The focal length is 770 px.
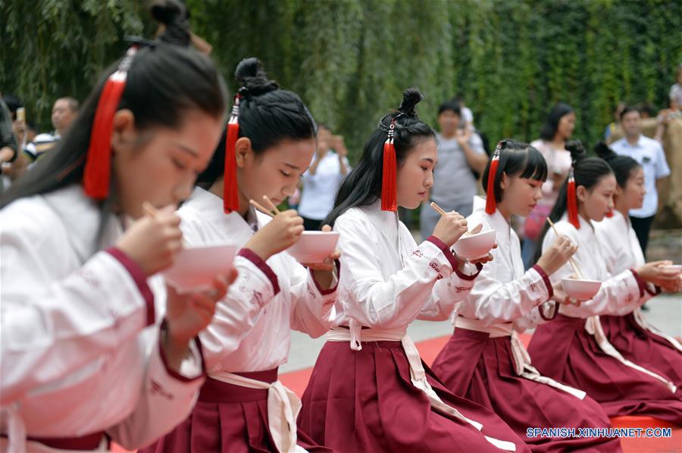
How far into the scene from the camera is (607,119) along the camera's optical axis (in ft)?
34.8

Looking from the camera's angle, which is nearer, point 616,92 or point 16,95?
point 16,95

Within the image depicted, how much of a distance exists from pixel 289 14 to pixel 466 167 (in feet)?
6.16

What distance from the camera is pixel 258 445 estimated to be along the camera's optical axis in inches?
73.3

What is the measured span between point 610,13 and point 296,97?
30.9 ft

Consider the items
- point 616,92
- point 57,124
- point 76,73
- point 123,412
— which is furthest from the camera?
point 616,92

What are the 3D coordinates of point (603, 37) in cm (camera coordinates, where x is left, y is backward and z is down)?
(-357, -1046, -257)

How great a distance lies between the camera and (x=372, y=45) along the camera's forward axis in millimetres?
6582

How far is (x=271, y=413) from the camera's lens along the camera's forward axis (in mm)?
1900

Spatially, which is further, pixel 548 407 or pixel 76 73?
pixel 76 73

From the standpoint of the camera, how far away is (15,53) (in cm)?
557

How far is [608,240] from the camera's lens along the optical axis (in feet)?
13.2

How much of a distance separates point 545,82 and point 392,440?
9.61m

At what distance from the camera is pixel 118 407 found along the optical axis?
136 centimetres

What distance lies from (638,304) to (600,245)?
39 cm

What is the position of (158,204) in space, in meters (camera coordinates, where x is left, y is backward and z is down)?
(0.31, -1.32, -0.04)

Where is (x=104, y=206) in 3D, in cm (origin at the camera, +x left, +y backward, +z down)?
(42, -135, -4)

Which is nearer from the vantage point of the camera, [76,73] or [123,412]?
[123,412]

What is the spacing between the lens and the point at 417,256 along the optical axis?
2309mm

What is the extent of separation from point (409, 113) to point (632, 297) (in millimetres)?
1643

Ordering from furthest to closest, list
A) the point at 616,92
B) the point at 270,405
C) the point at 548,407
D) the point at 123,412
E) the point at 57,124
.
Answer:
the point at 616,92
the point at 57,124
the point at 548,407
the point at 270,405
the point at 123,412

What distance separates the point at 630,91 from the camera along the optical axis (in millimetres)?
10383

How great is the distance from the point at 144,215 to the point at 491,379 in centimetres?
192
